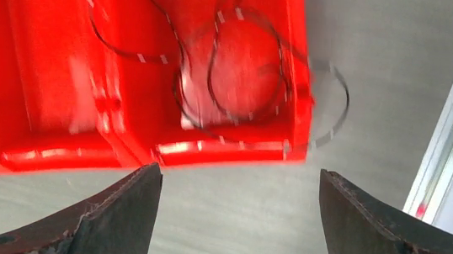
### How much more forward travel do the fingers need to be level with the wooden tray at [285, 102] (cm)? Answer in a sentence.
I don't see a wooden tray.

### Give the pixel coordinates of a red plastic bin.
[12, 58]

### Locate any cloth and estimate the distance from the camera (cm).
I can't spot any cloth.

